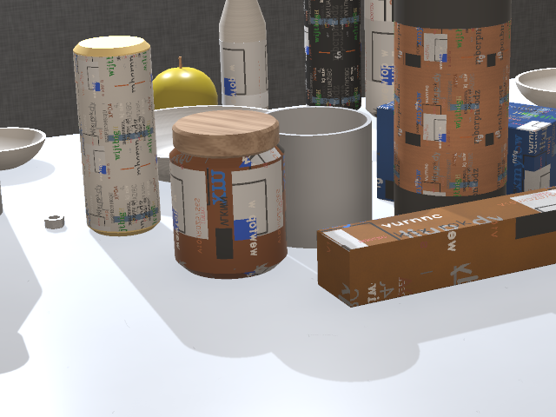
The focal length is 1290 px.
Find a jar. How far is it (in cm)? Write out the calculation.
Location: (228, 194)
Endpoints: (225, 110), (230, 278)
Size in pixels = sqrt((230 - 225)^2 + (278 - 110)^2) = 168 px
Physical size: about 11.1 cm
Distance = focal length * physical size / size in pixels = 1290 * 11.1 / 168 = 85.2 cm
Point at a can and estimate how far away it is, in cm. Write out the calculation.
Location: (117, 135)
Endpoints: (111, 37), (123, 235)
Size in pixels = sqrt((123 - 111)^2 + (235 - 37)^2) = 198 px
Physical size: about 13.8 cm
Distance = focal length * physical size / size in pixels = 1290 * 13.8 / 198 = 89.9 cm
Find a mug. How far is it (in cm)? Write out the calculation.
Location: (325, 169)
Endpoints: (285, 180), (371, 166)
Size in pixels = sqrt((371 - 285)^2 + (180 - 166)^2) = 87 px
Physical size: about 6.2 cm
Distance = focal length * physical size / size in pixels = 1290 * 6.2 / 87 = 91.9 cm
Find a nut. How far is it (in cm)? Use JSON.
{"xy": [54, 221], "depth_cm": 92.5}
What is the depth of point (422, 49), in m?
0.819
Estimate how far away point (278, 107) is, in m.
4.126
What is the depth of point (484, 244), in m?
0.801
